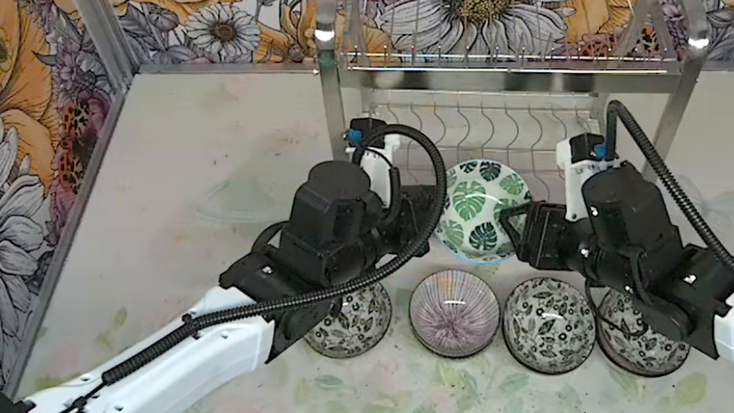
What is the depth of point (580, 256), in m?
0.701
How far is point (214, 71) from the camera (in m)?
1.253
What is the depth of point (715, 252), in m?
0.547
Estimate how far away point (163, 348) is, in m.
0.510
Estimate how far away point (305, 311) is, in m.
0.596
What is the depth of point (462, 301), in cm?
91.5
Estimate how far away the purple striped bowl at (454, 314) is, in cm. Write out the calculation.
Physical span ≈ 11.3 cm
Endpoints: (422, 346), (486, 281)
Span in pixels = √((486 − 422)² + (346 − 281)²) = 91 px
Focal length ≈ 700 px
Depth = focal length × physical span / span in pixels = 700 × 11.3 / 91 = 86.9 cm
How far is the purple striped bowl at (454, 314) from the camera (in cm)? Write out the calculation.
Physical span ≈ 11.7 cm
Endpoints: (421, 280), (487, 347)
Span in pixels = √((487 − 421)² + (347 − 280)²) = 94 px
Depth = focal length × physical span / span in pixels = 700 × 11.7 / 94 = 87.1 cm
